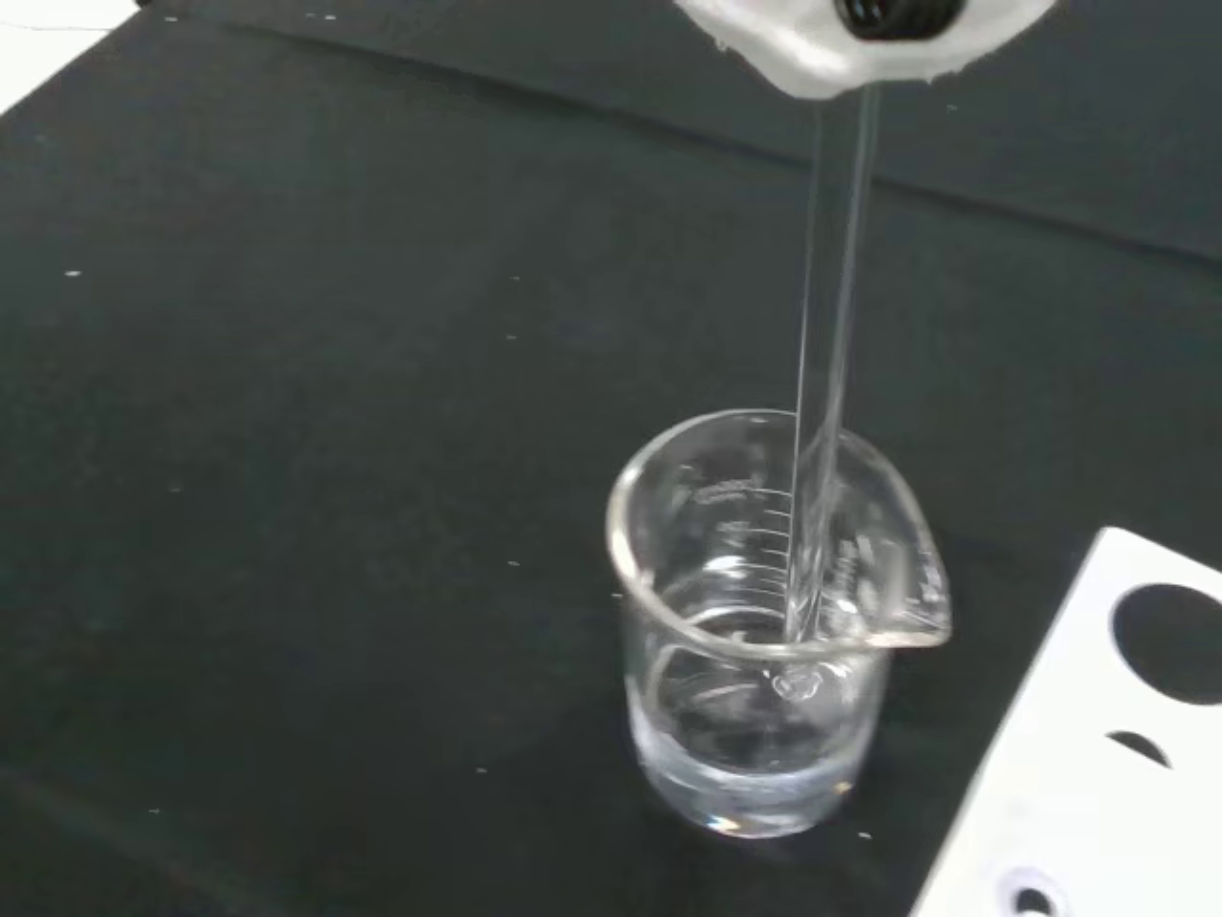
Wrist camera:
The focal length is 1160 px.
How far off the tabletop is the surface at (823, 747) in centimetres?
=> 4.3 cm
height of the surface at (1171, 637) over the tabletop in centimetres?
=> 8.4 cm
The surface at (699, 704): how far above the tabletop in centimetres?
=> 6.3 cm
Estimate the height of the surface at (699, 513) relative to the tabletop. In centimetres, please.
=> 7.0 cm
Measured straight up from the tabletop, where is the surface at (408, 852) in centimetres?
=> 0.0 cm
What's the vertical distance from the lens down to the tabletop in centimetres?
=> 30.5 cm
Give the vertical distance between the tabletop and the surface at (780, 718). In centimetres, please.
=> 6.2 cm
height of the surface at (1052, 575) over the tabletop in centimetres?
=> 0.0 cm
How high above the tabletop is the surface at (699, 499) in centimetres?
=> 7.6 cm
